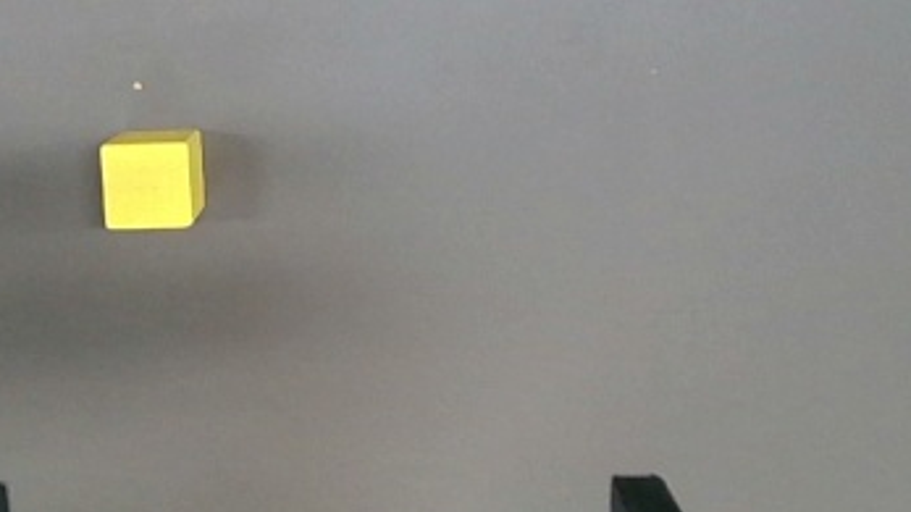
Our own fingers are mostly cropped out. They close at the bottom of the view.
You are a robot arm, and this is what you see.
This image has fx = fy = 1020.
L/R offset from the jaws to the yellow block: 11.3 centimetres to the left
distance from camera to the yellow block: 56.2 centimetres
